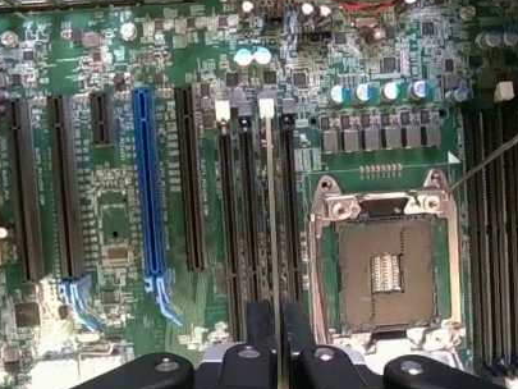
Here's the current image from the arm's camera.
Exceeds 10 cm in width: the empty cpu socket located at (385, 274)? No
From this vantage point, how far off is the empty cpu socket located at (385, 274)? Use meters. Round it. 0.26 m
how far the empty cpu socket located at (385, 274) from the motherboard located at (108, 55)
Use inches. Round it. 7 in
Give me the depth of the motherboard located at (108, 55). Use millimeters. 251 mm
